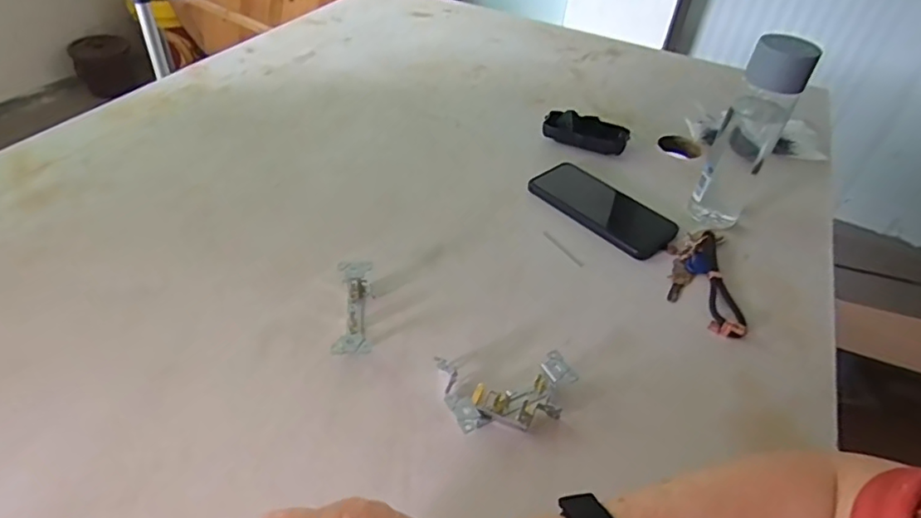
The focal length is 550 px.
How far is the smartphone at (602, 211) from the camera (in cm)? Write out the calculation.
Edges: (539, 174), (666, 246)
Physical size parallel to the image plane ≈ 16.8 cm
Size in the image = √((666 − 539)² + (246 − 174)²) = 146 px
Depth = focal length × physical size ÷ size in the image = 550 × 16.8 ÷ 146 = 63.3 cm
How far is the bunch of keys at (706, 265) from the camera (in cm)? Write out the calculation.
Edges: (703, 230), (732, 338)
Physical size parallel to the image plane ≈ 11.4 cm
Size in the image = √((732 − 703)² + (338 − 230)²) = 112 px
Depth = focal length × physical size ÷ size in the image = 550 × 11.4 ÷ 112 = 56.0 cm
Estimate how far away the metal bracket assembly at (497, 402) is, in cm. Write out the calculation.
Edges: (445, 388), (577, 380)
Physical size parallel to the image plane ≈ 10.6 cm
Size in the image = √((577 − 445)² + (388 − 380)²) = 132 px
Depth = focal length × physical size ÷ size in the image = 550 × 10.6 ÷ 132 = 44.2 cm
